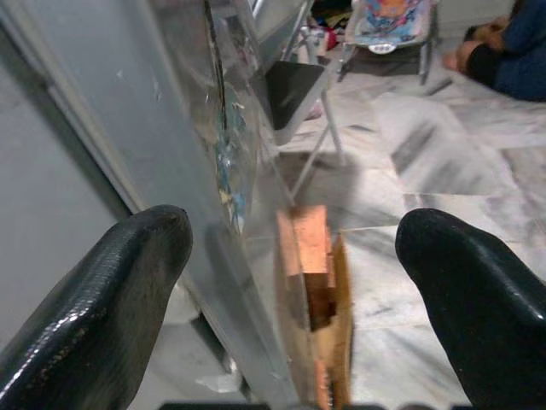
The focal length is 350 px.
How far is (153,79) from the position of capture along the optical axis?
0.374ft

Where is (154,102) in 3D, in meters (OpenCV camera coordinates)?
(-0.041, -0.035, 0.118)

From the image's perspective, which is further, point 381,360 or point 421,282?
point 381,360

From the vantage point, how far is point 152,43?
11.1 centimetres

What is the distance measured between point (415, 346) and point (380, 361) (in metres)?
0.090

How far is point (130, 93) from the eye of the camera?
11.3cm

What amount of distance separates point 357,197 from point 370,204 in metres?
0.050

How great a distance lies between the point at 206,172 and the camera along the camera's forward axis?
0.489 ft

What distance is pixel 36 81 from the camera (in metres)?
0.108

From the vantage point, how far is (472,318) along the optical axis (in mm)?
70

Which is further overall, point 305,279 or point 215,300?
point 305,279

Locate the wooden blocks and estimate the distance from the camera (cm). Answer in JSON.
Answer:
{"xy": [307, 248], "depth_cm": 80.3}

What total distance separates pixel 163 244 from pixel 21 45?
0.077 metres

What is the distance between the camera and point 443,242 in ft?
0.267

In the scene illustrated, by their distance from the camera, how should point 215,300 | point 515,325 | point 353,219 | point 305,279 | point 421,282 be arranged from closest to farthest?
point 515,325, point 421,282, point 215,300, point 305,279, point 353,219

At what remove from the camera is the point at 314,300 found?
0.822 metres

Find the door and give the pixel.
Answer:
(214, 170)

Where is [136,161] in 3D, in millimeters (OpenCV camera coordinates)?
(-51, -16, 128)

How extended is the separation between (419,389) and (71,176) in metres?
0.832
